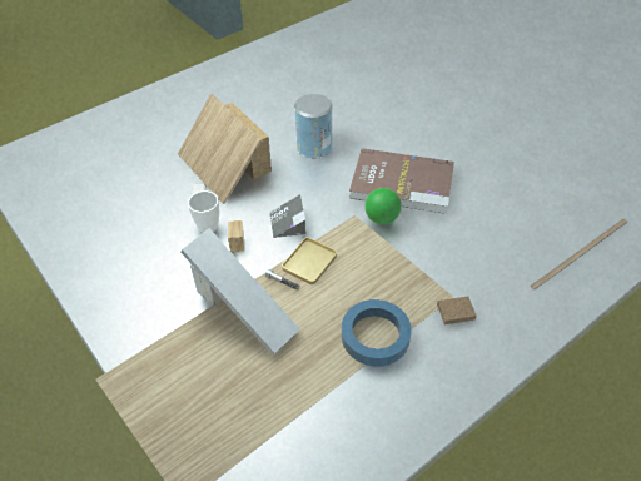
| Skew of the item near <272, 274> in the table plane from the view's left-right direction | 31 deg |
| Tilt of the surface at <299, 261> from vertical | 89 deg |
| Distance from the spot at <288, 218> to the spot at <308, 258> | 9.0 centimeters |
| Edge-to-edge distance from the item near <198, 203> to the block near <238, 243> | 2.2 centimeters |
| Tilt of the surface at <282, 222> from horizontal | 33 deg |
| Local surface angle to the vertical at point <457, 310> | 90 deg |
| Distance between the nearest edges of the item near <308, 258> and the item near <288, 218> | 1.7 centimeters |
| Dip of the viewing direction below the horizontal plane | 49 deg |
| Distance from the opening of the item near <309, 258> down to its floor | 0.8 centimeters |
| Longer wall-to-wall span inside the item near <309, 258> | 7.9 centimeters |
